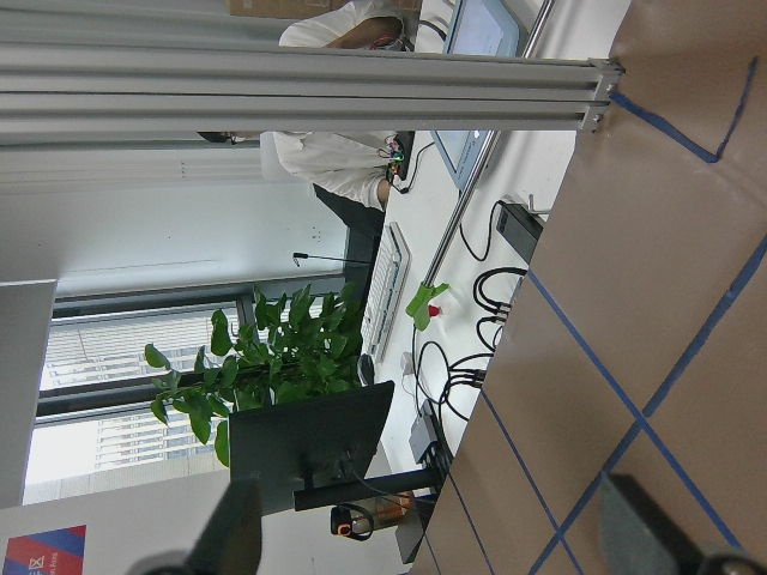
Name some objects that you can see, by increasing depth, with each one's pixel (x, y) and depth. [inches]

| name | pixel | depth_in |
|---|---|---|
| aluminum profile beam | [44, 88] | 15.4 |
| black power adapter | [523, 230] | 31.7 |
| blue laptop | [477, 26] | 34.1 |
| metal rod | [438, 259] | 39.0 |
| black computer monitor | [324, 441] | 44.6 |
| metal rod | [398, 483] | 47.6 |
| white keyboard | [392, 261] | 53.1 |

